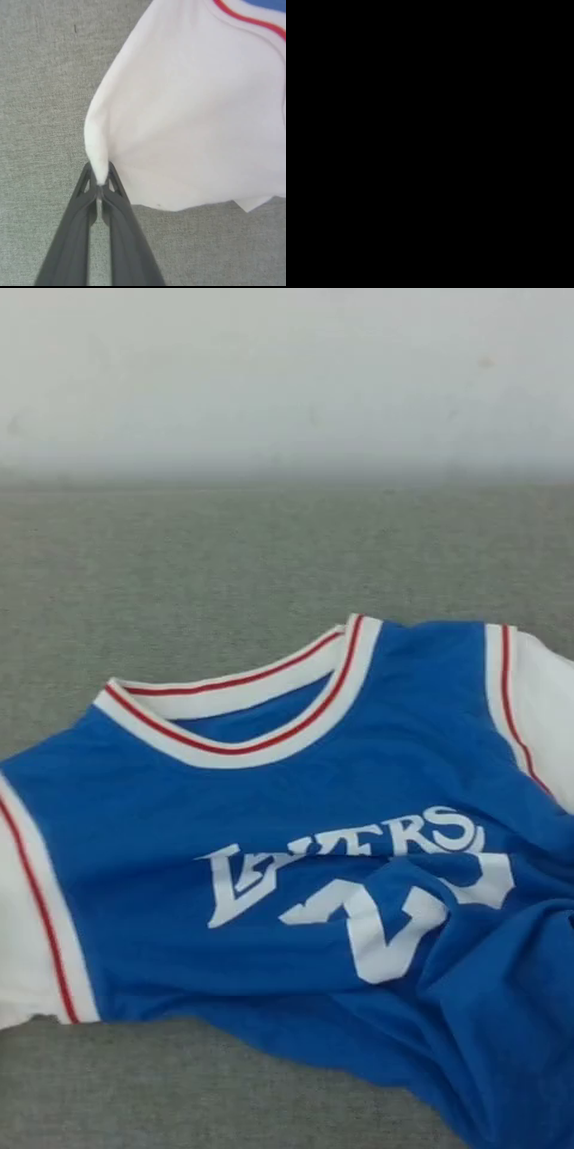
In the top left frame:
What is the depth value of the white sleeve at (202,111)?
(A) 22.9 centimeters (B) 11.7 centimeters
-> (B) 11.7 centimeters
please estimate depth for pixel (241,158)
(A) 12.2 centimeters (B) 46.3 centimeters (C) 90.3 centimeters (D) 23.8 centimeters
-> (A) 12.2 centimeters
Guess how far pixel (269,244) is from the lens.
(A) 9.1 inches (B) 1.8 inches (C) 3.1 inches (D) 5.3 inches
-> (D) 5.3 inches
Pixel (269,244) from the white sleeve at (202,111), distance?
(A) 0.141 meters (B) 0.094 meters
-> (B) 0.094 meters
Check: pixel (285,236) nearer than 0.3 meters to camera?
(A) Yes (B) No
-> (A) Yes
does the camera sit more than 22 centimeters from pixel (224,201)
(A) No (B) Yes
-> (A) No
